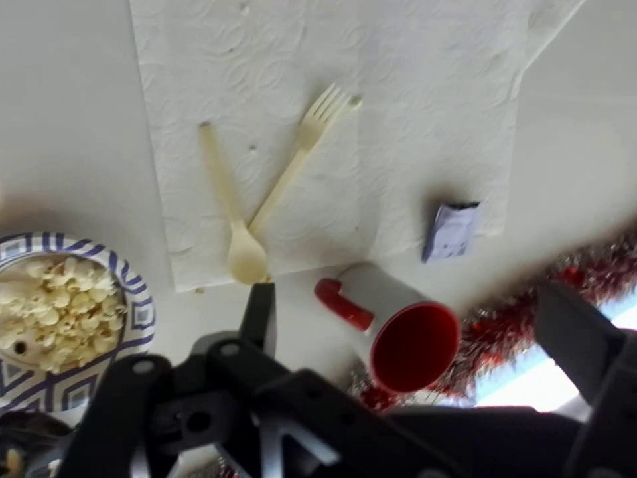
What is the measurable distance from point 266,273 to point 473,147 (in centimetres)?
24.5

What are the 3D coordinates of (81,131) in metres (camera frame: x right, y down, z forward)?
(-0.176, -0.080, 0.362)

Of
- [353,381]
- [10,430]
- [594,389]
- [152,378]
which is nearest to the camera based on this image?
[152,378]

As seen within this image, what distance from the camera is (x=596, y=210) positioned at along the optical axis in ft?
1.951

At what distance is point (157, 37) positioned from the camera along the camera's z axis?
0.360 m

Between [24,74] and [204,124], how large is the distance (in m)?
0.126

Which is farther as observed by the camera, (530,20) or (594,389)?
(530,20)

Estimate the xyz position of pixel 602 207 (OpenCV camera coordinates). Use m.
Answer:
(0.347, -0.038, 0.597)

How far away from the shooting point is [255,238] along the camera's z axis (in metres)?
0.438

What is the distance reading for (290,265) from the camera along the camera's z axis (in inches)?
18.21

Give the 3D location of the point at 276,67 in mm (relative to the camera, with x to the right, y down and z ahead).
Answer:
(-34, -140, 398)

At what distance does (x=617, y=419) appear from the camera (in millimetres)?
84

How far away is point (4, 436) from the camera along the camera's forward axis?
0.367 meters

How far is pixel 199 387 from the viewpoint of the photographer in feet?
0.364

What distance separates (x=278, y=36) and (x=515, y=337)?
1.344ft

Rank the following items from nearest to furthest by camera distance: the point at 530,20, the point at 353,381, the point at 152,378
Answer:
the point at 152,378 → the point at 530,20 → the point at 353,381

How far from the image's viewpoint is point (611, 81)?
21.00 inches

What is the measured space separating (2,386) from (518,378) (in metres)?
0.512

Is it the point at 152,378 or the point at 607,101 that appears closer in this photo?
the point at 152,378

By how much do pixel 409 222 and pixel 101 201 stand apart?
0.942 ft

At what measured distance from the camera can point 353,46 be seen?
416 mm

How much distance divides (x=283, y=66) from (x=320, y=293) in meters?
0.193

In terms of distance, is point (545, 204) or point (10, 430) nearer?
point (10, 430)
